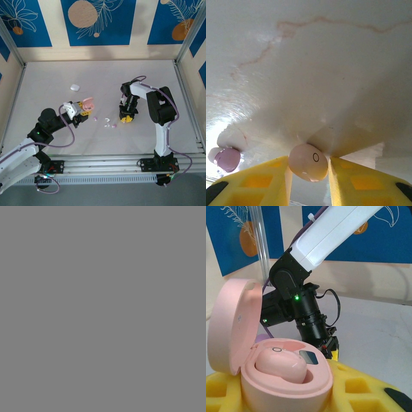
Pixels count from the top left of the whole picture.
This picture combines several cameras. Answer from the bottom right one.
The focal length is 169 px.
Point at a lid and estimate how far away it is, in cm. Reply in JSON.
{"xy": [233, 322], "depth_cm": 5.2}
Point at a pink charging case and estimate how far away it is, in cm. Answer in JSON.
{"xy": [289, 388], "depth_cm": 5.6}
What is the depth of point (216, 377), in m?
0.069
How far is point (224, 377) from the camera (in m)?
0.069
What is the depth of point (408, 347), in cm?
42.2
